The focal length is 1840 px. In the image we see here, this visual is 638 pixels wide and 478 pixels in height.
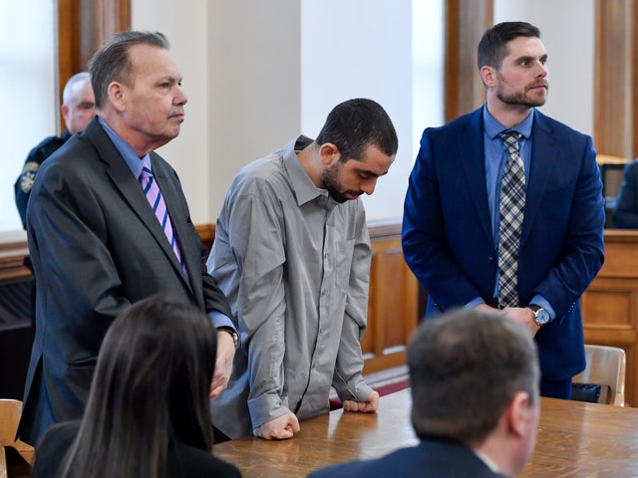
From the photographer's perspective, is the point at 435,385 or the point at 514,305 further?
the point at 514,305

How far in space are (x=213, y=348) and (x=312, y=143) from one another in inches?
73.5

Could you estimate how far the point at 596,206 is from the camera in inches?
234

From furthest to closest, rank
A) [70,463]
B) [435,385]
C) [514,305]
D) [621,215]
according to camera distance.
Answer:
[621,215], [514,305], [70,463], [435,385]

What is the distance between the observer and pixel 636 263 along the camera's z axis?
9220 mm

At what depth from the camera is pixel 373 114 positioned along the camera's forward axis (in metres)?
4.64

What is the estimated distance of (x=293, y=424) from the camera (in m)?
4.41

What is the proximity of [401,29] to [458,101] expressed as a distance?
7.18 ft

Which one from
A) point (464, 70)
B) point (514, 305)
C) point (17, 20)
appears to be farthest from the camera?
point (464, 70)

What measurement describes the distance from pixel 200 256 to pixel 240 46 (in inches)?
209

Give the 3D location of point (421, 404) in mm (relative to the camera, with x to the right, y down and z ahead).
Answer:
(138, 224, 2475)

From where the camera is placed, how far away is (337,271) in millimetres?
4864

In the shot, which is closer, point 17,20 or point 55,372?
point 55,372

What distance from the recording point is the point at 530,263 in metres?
5.85

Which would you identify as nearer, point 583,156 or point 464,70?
point 583,156

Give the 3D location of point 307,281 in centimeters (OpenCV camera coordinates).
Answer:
(-3, 11, 474)

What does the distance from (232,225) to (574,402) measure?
110 centimetres

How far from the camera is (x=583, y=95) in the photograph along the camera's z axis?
50.0 ft

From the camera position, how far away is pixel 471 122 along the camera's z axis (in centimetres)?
606

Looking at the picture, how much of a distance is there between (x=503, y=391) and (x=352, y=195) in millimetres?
2355

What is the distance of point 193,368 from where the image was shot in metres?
2.98

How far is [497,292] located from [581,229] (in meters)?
0.34

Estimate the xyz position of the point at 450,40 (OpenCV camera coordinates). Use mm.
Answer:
(943, -1430, 13208)
